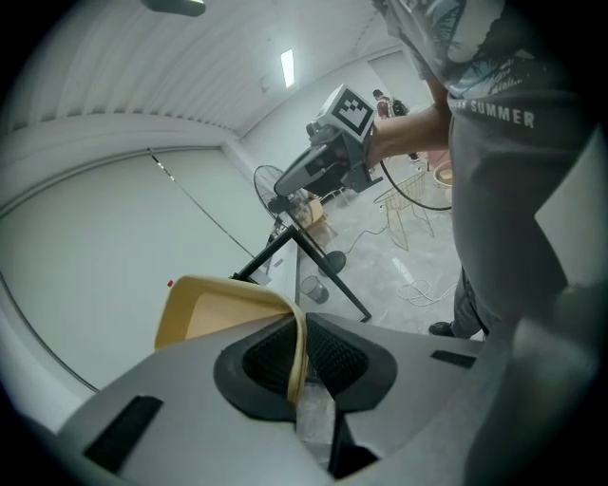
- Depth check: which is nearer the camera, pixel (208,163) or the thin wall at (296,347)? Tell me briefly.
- Should be the thin wall at (296,347).
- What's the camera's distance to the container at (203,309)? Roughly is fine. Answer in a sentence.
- That's 15 cm.
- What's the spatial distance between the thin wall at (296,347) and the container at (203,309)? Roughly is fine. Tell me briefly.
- 13 cm or so.
